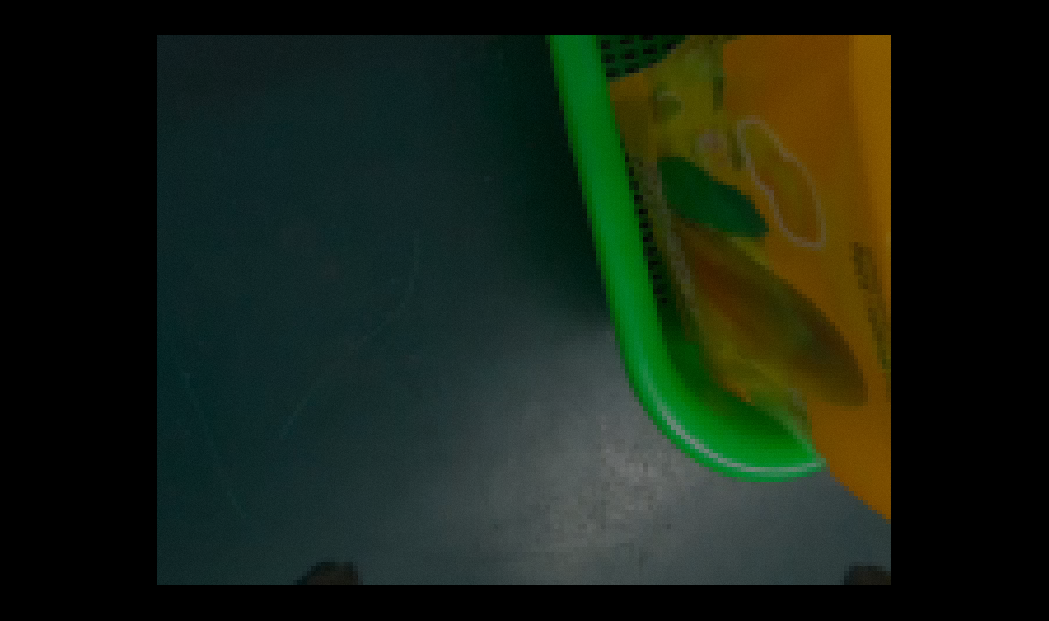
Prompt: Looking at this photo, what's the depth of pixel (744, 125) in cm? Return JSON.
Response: {"value_cm": 12.6}

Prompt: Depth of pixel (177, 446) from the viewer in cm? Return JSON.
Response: {"value_cm": 26.1}

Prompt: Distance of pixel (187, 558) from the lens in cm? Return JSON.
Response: {"value_cm": 26.7}

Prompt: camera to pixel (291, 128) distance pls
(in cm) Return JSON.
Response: {"value_cm": 25.4}

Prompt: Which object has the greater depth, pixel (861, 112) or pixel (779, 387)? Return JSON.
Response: {"value": "pixel (779, 387)"}

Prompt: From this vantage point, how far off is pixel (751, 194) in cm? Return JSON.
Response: {"value_cm": 13.3}

